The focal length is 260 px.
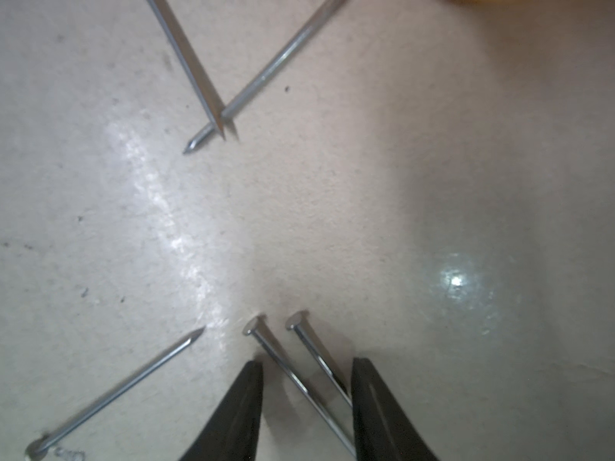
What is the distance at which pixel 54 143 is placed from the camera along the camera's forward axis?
0.083 meters

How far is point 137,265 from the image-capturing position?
89 mm

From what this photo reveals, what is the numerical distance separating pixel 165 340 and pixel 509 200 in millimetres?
131

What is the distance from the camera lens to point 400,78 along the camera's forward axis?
8.3 centimetres

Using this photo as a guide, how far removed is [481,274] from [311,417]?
8.2cm

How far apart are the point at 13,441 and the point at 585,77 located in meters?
0.238

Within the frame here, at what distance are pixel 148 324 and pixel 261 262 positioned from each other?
0.046m

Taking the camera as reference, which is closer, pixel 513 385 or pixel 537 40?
pixel 537 40

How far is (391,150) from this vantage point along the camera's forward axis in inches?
3.41

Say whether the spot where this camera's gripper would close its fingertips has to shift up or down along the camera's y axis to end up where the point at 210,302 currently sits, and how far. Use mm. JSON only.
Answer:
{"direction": "up", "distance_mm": 26}

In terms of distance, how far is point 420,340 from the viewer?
9.8 centimetres

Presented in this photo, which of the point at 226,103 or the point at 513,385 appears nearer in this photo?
the point at 226,103

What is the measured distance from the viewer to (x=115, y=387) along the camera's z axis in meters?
0.096

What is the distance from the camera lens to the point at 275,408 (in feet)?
0.329

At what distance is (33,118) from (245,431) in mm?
110

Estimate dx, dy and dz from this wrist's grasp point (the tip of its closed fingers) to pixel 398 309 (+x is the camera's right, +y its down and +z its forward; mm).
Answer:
(33, -23, 0)

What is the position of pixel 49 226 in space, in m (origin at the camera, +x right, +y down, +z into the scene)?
(-0.086, -0.001, 0.087)

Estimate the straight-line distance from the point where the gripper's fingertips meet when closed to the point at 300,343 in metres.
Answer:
0.011

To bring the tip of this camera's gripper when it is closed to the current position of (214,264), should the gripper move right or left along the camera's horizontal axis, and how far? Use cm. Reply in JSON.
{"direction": "left", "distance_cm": 3.3}

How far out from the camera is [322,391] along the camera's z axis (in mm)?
100

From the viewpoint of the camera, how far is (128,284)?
9.0 cm

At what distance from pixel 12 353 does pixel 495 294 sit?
0.579ft

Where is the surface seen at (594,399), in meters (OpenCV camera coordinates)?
(0.117, 0.064, 0.106)

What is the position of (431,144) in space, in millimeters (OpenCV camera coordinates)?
(42, -27, 87)
